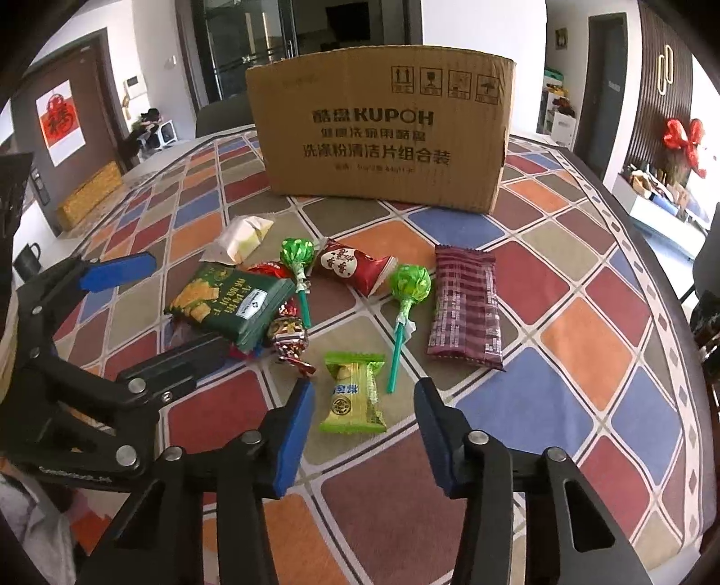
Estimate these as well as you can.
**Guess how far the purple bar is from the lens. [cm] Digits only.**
15.9

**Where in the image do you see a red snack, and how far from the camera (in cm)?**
(355, 265), 17.2 cm

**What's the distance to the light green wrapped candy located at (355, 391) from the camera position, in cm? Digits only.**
12.6

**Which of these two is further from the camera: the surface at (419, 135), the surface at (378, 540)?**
surface at (419, 135)

